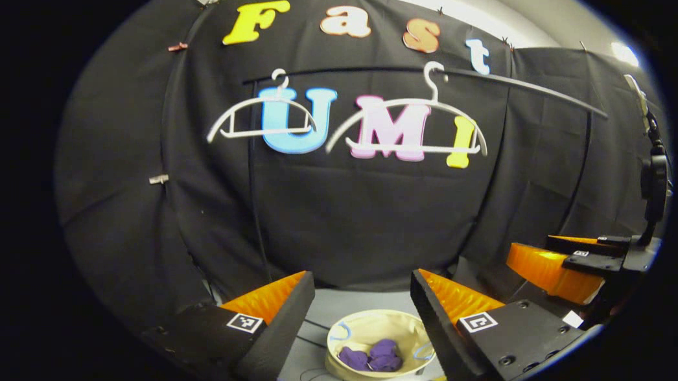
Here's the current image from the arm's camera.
**Question:** Which is nearer to us in this shot, the surface at (x=306, y=102) or the surface at (x=420, y=246)?
**Answer:** the surface at (x=306, y=102)

**Question:** Which is nearer to us in this shot, the surface at (x=466, y=221) or the surface at (x=233, y=167)?
**Answer:** the surface at (x=233, y=167)

**Question:** Which is nearer to us in this shot, the surface at (x=443, y=138) or the grey floor at (x=336, y=302)?
**Answer:** the surface at (x=443, y=138)

**Question:** Estimate the camera's range to the surface at (x=498, y=269).
**Answer:** around 94.5 centimeters

**Question:** Not the pixel distance, the real one: how far is the surface at (x=466, y=221) from the grey floor at (x=336, y=302)?
**Answer:** around 100.0 centimeters

